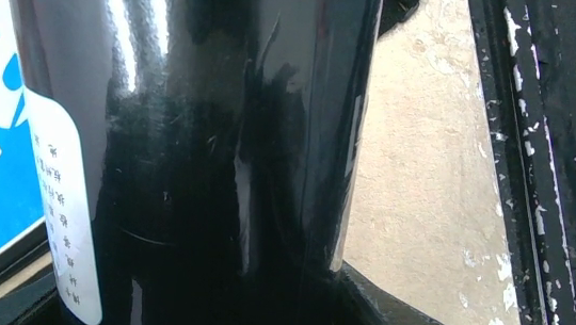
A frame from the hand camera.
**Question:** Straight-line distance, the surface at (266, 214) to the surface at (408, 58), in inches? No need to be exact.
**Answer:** 8 inches

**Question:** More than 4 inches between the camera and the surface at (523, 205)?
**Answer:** yes

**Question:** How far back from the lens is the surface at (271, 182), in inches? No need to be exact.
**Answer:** 3 inches

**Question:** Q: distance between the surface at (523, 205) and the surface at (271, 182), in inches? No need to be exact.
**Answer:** 8 inches

